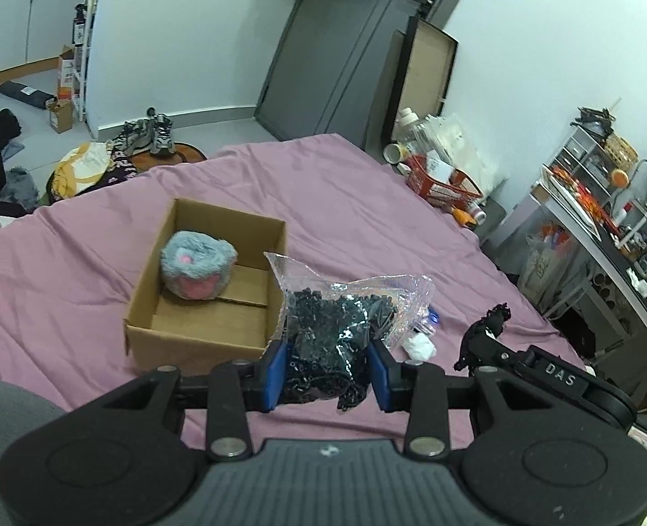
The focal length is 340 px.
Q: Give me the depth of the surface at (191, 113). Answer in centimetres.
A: Around 145.9cm.
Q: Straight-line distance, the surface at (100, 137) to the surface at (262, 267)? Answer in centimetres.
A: About 122.9cm, straight-line.
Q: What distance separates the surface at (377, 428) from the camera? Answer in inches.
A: Looks like 14.3in.
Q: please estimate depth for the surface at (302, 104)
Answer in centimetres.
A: Depth: 155.6cm.
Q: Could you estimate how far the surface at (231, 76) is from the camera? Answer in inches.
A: Around 57.8in.
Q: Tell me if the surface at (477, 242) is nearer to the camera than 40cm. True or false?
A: false
